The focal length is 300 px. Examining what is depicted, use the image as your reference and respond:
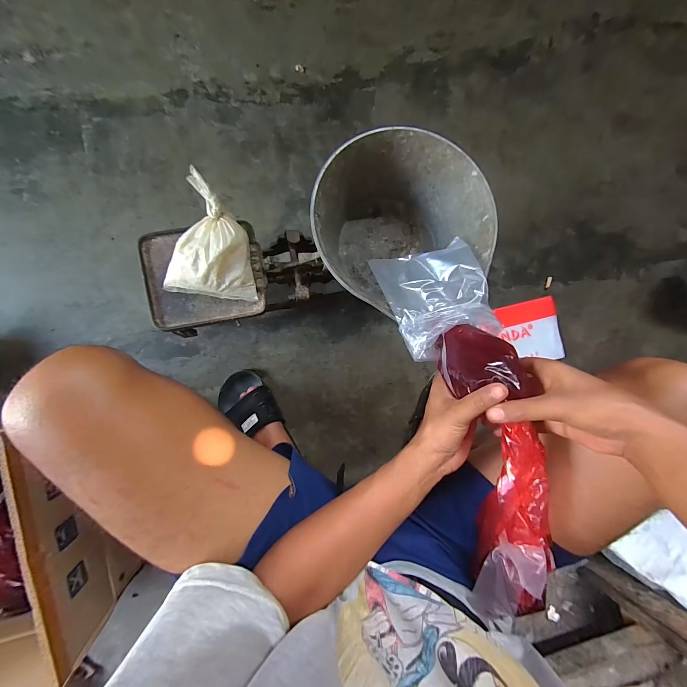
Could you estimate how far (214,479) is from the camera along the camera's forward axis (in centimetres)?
30.4

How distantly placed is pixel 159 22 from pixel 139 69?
0.120 meters

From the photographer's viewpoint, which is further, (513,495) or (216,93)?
(216,93)

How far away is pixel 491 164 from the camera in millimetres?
726

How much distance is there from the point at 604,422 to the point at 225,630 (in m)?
0.366

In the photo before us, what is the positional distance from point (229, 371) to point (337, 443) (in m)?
0.282

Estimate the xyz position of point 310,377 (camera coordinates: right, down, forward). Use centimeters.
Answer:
(-7.2, 7.5, 66.0)

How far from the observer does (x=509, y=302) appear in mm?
713

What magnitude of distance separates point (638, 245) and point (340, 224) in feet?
2.627

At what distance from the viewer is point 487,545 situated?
0.343 meters

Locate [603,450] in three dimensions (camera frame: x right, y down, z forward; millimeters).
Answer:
(240, 99, 276)

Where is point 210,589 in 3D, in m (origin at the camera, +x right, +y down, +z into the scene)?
(-0.121, 0.224, 0.272)

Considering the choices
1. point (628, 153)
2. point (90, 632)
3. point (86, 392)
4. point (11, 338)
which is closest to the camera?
point (86, 392)

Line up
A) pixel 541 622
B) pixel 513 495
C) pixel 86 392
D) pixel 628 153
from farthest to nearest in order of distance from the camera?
pixel 628 153
pixel 541 622
pixel 513 495
pixel 86 392

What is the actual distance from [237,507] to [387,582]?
0.579 feet

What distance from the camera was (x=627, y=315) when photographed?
0.762 meters

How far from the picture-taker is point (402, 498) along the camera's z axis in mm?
324

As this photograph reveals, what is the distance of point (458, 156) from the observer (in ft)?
1.352

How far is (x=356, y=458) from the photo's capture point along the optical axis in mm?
659

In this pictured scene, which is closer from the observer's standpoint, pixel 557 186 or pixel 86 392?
pixel 86 392

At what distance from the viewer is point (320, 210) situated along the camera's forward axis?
397 mm

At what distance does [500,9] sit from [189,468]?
3.935ft
